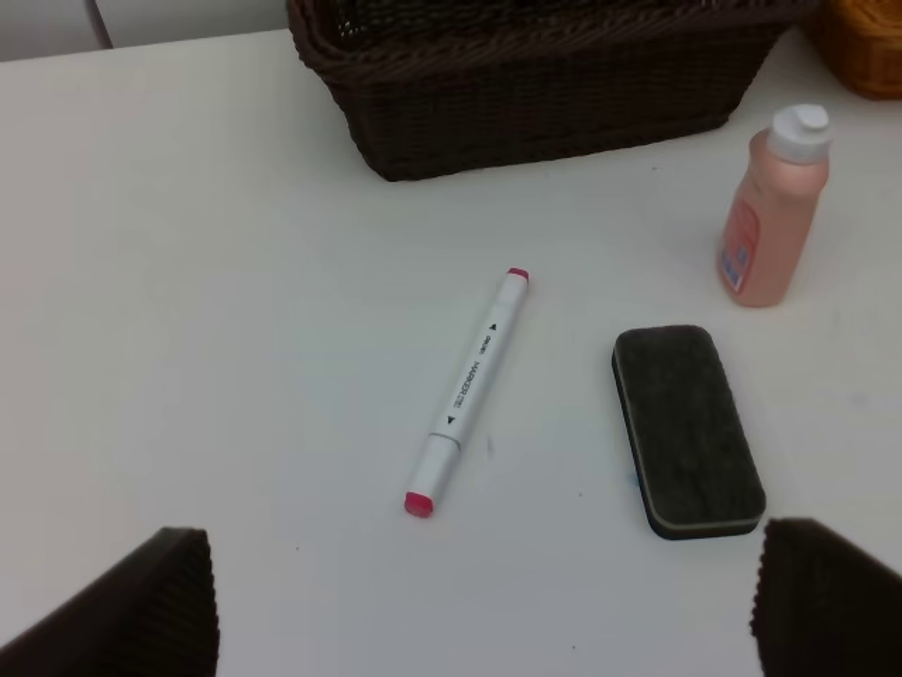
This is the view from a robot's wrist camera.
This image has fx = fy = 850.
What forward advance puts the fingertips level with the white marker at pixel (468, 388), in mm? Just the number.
303
